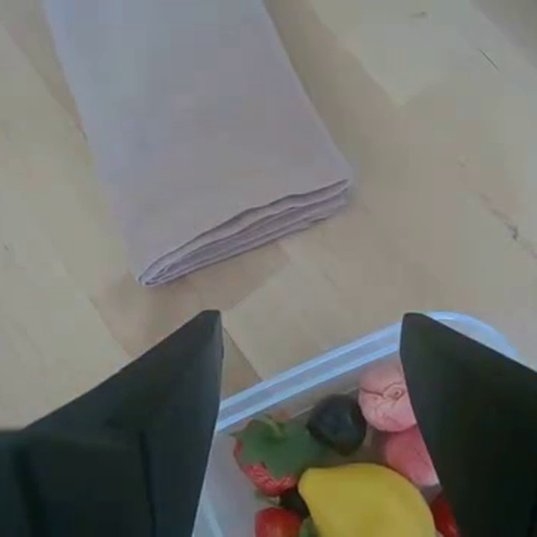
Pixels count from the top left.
Q: If you listed the objects in the order a Hebrew reader scans a line, which comes last, the produce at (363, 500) or the strawberry at (276, 449)? Return JSON.
A: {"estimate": "the strawberry"}
Q: Suppose the strawberry at (276, 449) stays put and the produce is blown away from it. Would the produce drift to the right in the photo? Return JSON.
A: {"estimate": "yes"}
